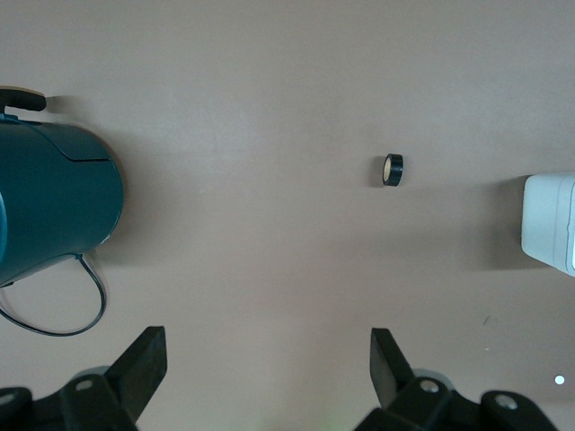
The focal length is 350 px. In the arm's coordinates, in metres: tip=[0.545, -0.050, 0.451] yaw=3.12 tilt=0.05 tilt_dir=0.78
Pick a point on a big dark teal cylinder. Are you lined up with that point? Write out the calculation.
Big dark teal cylinder: pixel (50, 202)
Going straight down, the gripper lands at: (294, 221)
Error right in the image ≈ -0.302 m
Error up in the image ≈ 0.054 m
Image right, in the arm's axes = (cos(yaw), sin(yaw)) = (cos(3.12), sin(3.12)) = (-1.000, 0.022)
Image up, in the arm's axes = (-sin(yaw), cos(yaw)) = (-0.022, -1.000)
Move = error right × image right + error up × image up = -0.302 × (-1.000, 0.022) + 0.054 × (-0.022, -1.000) = (0.301, -0.061) m
New position = tip + move = (0.545, -0.050) + (0.301, -0.061) = (0.846, -0.111) m
Length of the move = √(0.301² + (-0.061)²) = 0.307 m
Lined up (within 0.02 m)? 0.307 ≥ 0.02, so no
